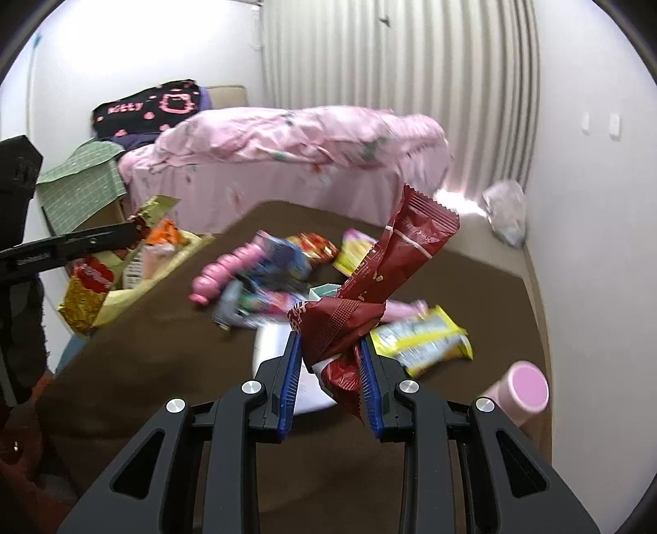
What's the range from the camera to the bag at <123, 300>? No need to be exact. 28 centimeters.
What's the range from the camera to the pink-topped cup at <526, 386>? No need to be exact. 14 centimeters.
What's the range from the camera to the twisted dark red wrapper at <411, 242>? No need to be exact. 11 centimeters.
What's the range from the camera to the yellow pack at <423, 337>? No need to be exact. 24 centimeters.
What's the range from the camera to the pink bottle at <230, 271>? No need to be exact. 30 centimeters.
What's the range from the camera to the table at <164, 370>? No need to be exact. 20 centimeters.
